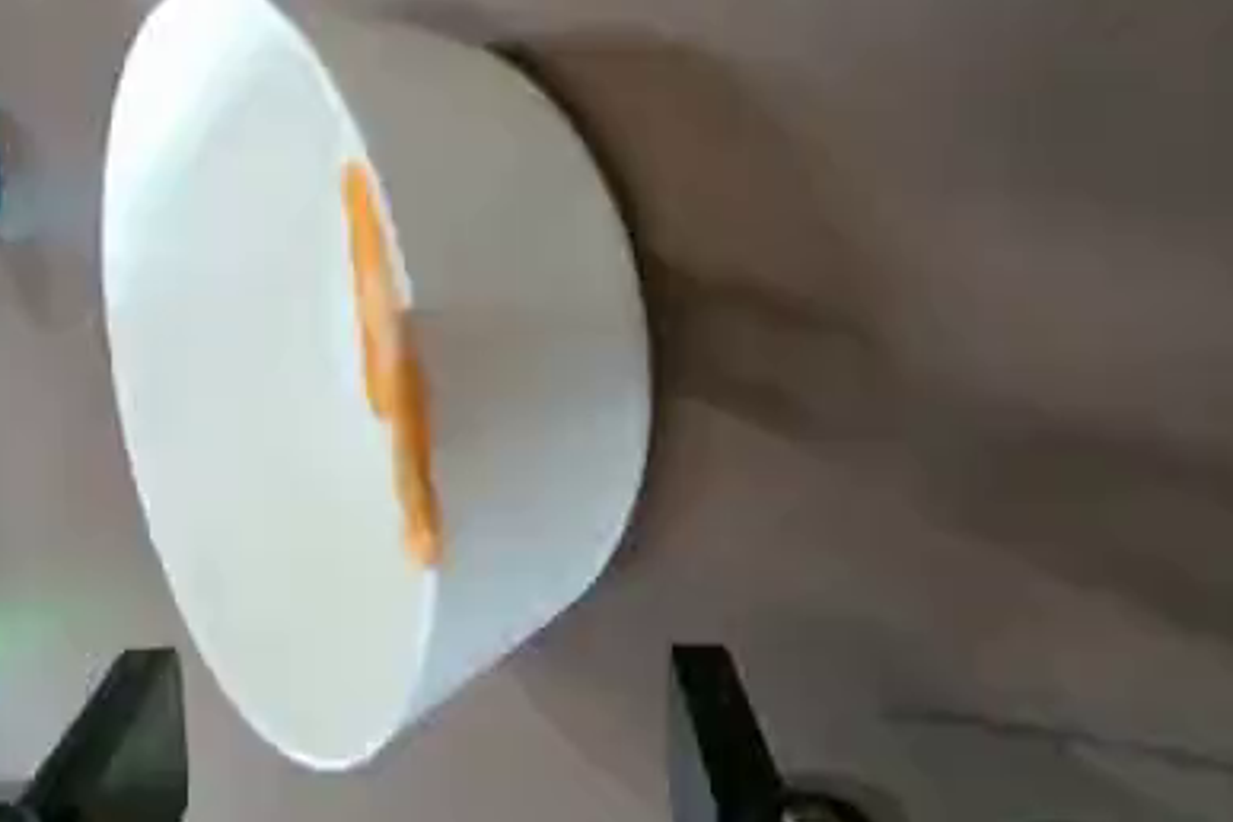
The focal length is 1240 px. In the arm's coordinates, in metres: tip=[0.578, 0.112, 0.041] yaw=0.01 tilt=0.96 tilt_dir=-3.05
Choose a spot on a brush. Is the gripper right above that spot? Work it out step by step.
Brush: pixel (393, 358)
Where the gripper would land: (443, 678)
Error right in the image ≈ 0.007 m, after correcting for the viewing angle (in raw pixels, the point is left of the landing spot)
Error up in the image ≈ 0.046 m
Image right, in the arm's axes = (cos(yaw), sin(yaw)) = (cos(0.01), sin(0.01)) = (1.000, 0.010)
Image up, in the arm's axes = (-sin(yaw), cos(yaw)) = (-0.010, 1.000)
Move = error right · image right + error up · image up = 0.007 · (1.000, 0.010) + 0.046 · (-0.010, 1.000) = (0.007, 0.046) m
New position = tip + move = (0.578, 0.112) + (0.007, 0.046) = (0.585, 0.158) m
Length of the move = √(0.007² + 0.046²) = 0.047 m
Lined up (within 0.02 m)? 0.047 ≥ 0.02, so no
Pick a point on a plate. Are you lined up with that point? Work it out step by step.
Plate: pixel (224, 406)
Where the gripper would land: (443, 678)
Error right in the image ≈ -0.091 m
Error up in the image ≈ 0.012 m
Image right, in the arm's axes = (cos(yaw), sin(yaw)) = (cos(0.01), sin(0.01)) = (1.000, 0.010)
Image up, in the arm's axes = (-sin(yaw), cos(yaw)) = (-0.010, 1.000)
Move = error right · image right + error up · image up = -0.091 · (1.000, 0.010) + 0.012 · (-0.010, 1.000) = (-0.091, 0.011) m
New position = tip + move = (0.578, 0.112) + (-0.091, 0.011) = (0.487, 0.123) m
Length of the move = √((-0.091)² + 0.011²) = 0.092 m
Lined up (within 0.02 m)? 0.092 ≥ 0.02, so no
